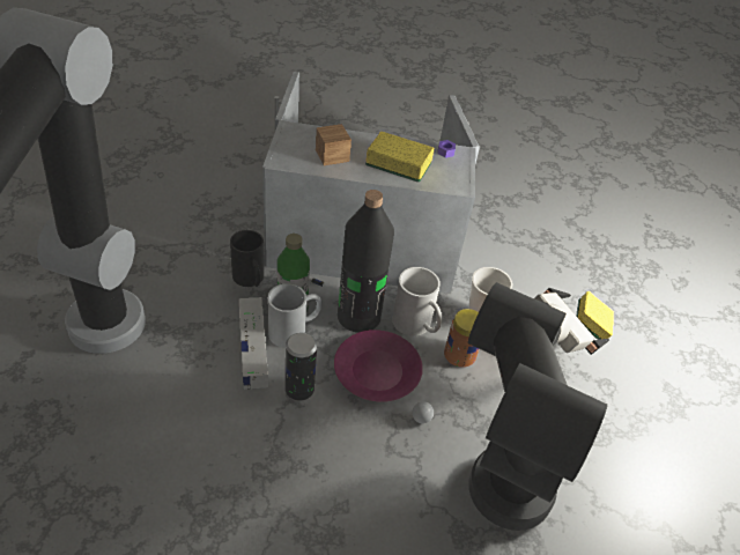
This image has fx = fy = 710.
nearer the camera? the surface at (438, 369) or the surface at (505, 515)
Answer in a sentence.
The surface at (505, 515) is closer.

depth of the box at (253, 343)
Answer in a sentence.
It's 1.30 m away.

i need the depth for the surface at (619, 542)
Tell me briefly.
Looks like 1.14 m.

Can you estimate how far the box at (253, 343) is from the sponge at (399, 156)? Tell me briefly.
~0.44 m

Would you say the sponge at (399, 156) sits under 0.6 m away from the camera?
No.

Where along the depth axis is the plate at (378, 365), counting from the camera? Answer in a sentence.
The depth is 1.34 m.

